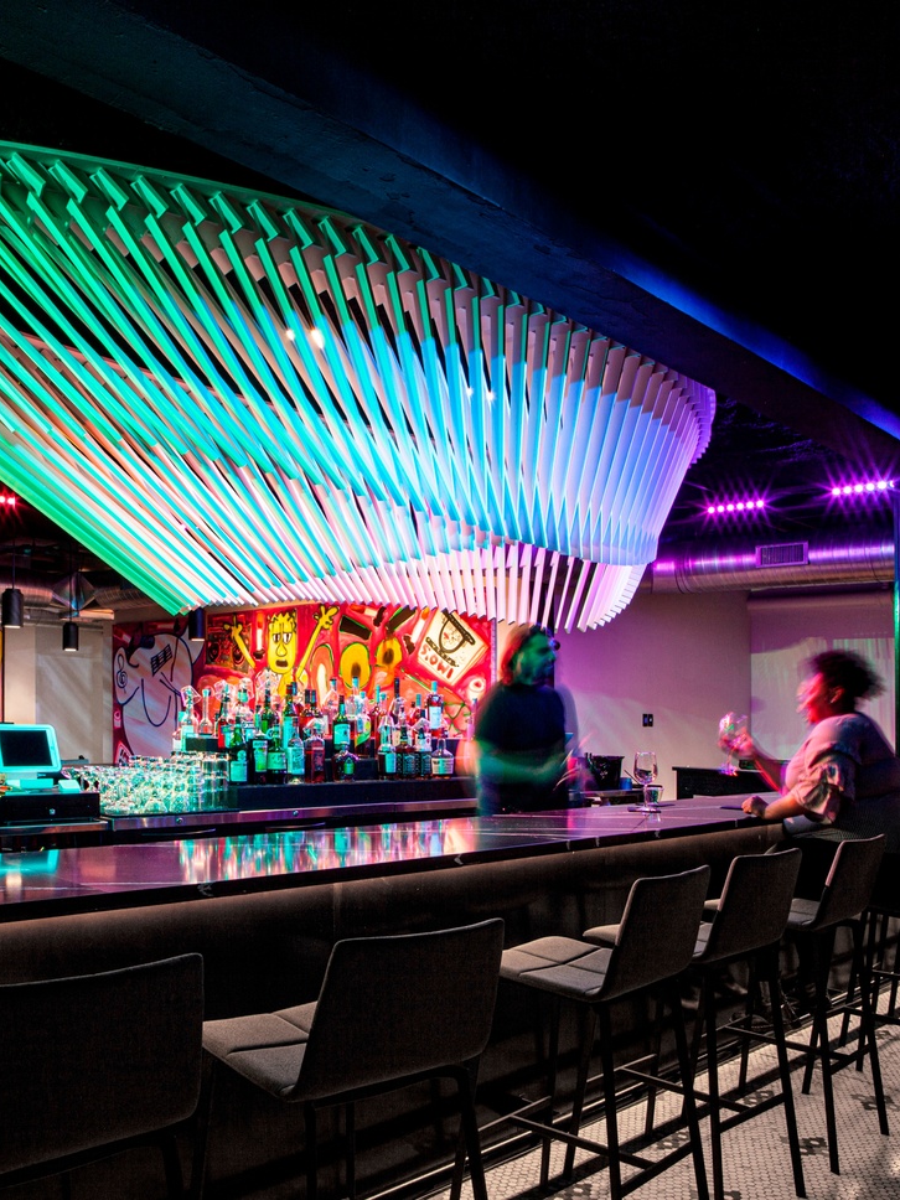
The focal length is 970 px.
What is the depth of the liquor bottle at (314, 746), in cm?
561.7
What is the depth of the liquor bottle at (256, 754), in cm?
519.5
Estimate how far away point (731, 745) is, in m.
3.91
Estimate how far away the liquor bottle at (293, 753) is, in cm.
546.1
